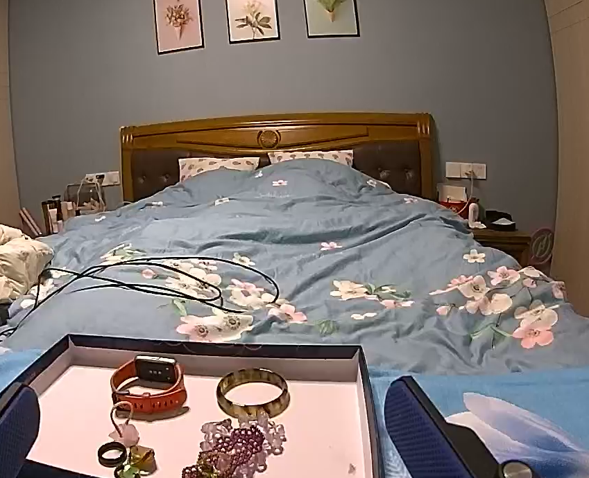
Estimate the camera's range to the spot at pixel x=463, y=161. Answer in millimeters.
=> 2335 millimeters.
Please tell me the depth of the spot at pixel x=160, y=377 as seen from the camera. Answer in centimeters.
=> 36.4 centimeters.
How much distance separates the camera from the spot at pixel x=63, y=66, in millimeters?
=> 2408 millimeters.
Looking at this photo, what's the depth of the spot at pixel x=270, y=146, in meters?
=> 2.328 meters.
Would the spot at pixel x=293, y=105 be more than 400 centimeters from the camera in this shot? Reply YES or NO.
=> NO.
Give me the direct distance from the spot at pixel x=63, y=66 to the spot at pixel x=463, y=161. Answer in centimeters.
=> 260.8 centimeters.
